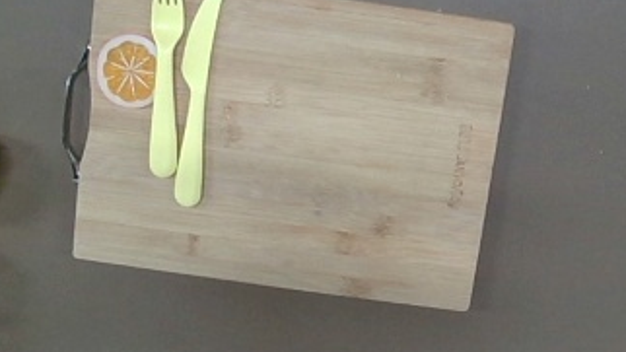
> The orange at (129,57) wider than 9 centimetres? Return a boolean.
false
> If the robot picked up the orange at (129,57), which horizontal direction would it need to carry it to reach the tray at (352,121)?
right
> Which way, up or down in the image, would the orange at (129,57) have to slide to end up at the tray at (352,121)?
down
